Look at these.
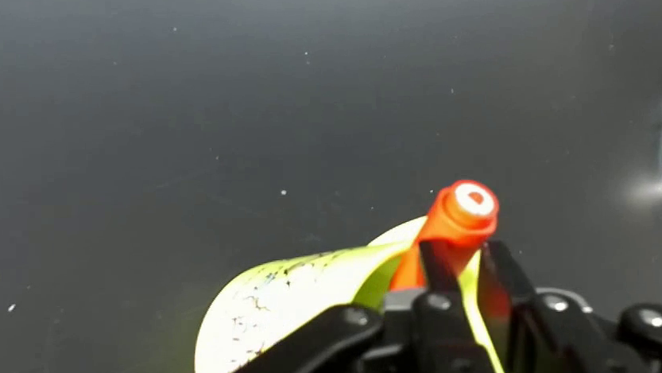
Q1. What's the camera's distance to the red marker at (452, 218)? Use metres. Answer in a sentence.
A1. I'd say 0.158 m.

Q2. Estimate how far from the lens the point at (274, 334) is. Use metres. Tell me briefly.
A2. Looks like 0.198 m.

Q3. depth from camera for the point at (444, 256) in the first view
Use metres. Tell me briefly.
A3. Depth: 0.154 m.

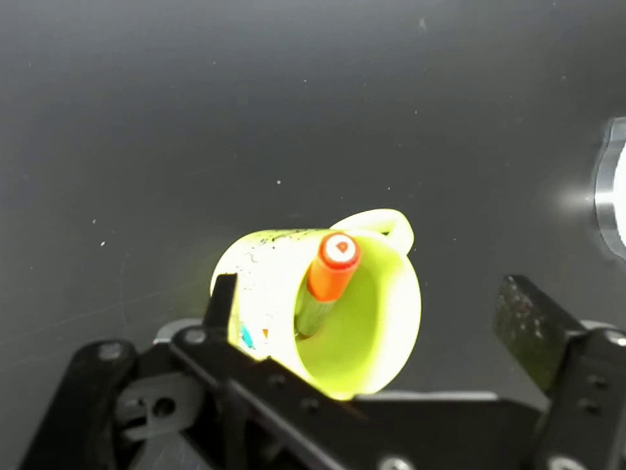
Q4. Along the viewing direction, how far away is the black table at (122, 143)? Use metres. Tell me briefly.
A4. Roughly 0.266 m.

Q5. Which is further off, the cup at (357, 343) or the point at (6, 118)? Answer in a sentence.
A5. It's the cup at (357, 343).

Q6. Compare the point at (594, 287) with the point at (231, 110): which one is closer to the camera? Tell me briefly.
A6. Closer: the point at (231, 110)

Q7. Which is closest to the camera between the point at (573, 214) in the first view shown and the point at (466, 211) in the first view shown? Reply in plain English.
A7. Going with the point at (466, 211) in the first view shown.

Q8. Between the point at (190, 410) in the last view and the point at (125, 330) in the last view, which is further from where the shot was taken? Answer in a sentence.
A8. That would be the point at (125, 330) in the last view.

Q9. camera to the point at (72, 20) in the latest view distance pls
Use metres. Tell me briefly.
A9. 0.250 m from the camera.

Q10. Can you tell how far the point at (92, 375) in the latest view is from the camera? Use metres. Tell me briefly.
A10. About 0.097 m.

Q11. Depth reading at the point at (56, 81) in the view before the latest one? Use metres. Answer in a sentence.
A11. It's about 0.230 m away.

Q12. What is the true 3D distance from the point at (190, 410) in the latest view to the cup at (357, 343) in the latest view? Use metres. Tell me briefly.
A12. roughly 0.177 m

